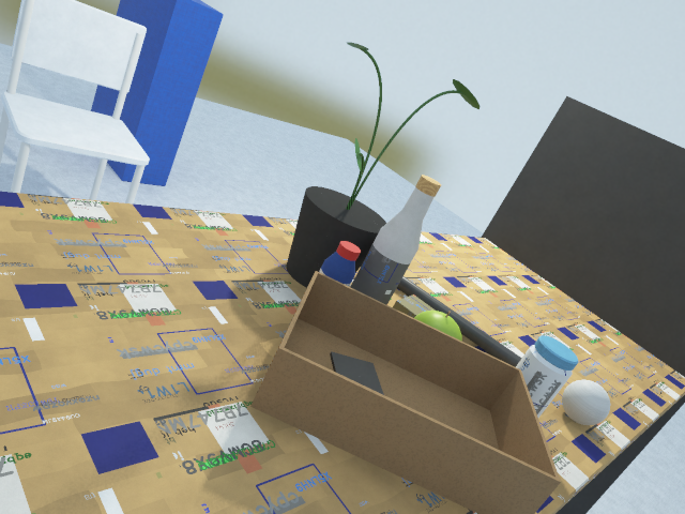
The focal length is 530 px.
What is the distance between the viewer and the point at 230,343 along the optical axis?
0.598 m

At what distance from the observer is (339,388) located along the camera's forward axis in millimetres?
502

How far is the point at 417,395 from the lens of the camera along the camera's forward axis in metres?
0.668

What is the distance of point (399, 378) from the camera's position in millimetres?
685

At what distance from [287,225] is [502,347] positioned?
0.438 m

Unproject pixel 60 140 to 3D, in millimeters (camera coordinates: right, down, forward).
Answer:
(-947, -390, 1772)

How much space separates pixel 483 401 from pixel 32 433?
0.531m

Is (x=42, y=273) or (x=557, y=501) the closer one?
(x=42, y=273)

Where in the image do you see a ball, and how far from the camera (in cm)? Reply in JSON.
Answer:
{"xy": [585, 402], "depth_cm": 77.0}

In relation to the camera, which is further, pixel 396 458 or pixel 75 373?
pixel 396 458

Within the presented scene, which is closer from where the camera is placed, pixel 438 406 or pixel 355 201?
pixel 438 406

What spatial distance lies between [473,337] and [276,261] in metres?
0.351

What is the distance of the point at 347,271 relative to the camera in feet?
2.302

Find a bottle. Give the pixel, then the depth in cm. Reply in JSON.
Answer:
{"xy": [396, 245], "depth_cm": 71.3}

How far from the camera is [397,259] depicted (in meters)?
0.720

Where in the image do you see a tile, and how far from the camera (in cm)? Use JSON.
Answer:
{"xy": [356, 371], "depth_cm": 64.8}

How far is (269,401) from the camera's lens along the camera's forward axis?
0.517 m

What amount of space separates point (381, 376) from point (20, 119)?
170.5 centimetres

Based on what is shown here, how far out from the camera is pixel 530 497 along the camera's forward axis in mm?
518

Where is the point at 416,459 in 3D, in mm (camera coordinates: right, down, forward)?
(73, 200, 519)
